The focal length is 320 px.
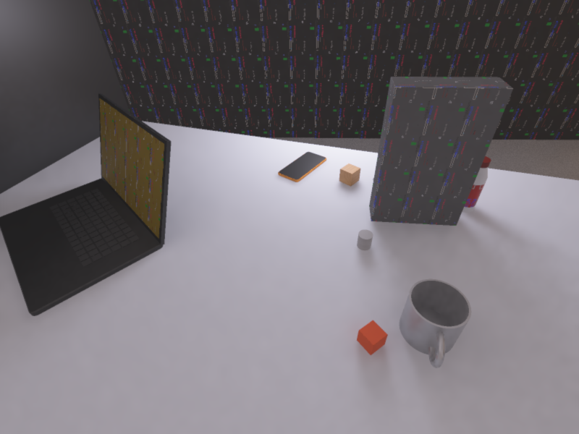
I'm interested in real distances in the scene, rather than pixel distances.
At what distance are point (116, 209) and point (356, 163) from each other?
0.633 meters

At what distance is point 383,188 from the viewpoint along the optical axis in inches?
25.61

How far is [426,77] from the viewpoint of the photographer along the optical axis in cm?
55.4

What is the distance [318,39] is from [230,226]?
91.44 inches

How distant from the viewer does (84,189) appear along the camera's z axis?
822 millimetres

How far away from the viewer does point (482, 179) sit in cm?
66.7

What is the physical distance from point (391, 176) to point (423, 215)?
12.6cm

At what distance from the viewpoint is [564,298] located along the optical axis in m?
0.544

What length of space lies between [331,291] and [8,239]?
2.283 ft

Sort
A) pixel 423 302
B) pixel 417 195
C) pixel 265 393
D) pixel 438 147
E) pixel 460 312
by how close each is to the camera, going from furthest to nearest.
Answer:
pixel 417 195 > pixel 438 147 > pixel 423 302 > pixel 460 312 > pixel 265 393

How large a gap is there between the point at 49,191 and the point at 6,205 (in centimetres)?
9.6

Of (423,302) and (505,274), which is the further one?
(505,274)

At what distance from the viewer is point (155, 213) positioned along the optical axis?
649 millimetres

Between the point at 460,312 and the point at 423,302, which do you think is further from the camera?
the point at 423,302

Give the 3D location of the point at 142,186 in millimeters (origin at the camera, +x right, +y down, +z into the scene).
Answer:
(-312, -64, 674)

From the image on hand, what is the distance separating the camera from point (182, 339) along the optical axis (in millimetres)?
507

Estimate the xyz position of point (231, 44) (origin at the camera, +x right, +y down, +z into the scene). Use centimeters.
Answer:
(-46.8, -140.4, 258.2)

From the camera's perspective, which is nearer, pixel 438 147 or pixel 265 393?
pixel 265 393

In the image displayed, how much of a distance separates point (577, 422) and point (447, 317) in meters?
0.184

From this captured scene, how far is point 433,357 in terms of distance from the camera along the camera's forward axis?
44.7cm

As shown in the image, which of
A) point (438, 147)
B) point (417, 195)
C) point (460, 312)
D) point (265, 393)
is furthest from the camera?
point (417, 195)

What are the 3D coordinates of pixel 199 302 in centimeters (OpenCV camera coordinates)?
(-15.9, 15.1, 55.9)

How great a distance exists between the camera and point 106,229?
0.696 meters
